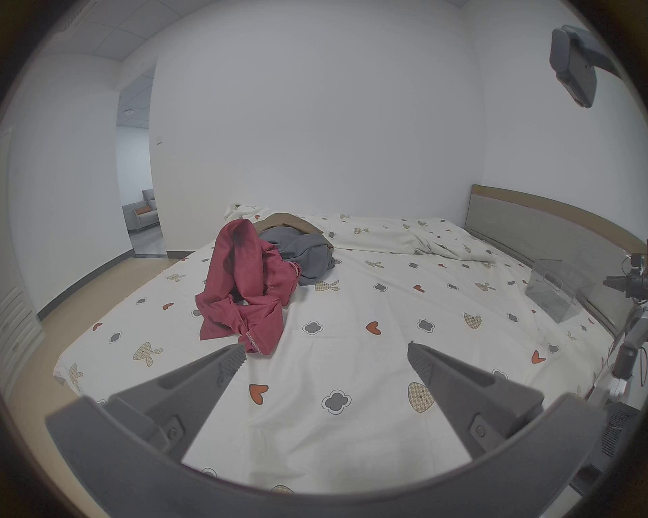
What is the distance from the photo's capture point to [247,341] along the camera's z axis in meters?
0.295

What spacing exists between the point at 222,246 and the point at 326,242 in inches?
14.08

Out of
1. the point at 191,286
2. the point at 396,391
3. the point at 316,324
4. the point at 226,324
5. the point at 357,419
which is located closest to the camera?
the point at 357,419

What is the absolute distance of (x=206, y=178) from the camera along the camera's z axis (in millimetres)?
1221

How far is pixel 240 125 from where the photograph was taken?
41.54 inches

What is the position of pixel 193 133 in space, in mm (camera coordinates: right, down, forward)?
(-1096, -1066, 1052)

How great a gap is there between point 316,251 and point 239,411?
1.572 ft

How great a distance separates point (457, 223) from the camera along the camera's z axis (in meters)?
1.333

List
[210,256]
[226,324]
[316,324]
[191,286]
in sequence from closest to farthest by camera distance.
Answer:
[226,324], [316,324], [191,286], [210,256]

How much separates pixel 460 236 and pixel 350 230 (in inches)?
26.86

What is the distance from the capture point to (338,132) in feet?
3.556

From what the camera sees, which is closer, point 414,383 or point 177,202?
point 414,383

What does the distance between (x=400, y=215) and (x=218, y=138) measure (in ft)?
5.193

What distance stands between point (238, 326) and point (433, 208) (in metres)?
1.550

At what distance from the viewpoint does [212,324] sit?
0.347 metres

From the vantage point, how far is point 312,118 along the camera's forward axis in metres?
1.045

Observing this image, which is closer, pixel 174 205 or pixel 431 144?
pixel 431 144

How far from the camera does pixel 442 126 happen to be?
101.0 cm

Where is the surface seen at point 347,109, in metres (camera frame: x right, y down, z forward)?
(0.172, -1.086, 1.009)

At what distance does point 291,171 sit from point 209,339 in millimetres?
1201

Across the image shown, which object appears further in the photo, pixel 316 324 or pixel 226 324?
pixel 316 324

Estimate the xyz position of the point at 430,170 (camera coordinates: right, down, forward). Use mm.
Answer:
(839, -709, 1162)

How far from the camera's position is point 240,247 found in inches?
17.42
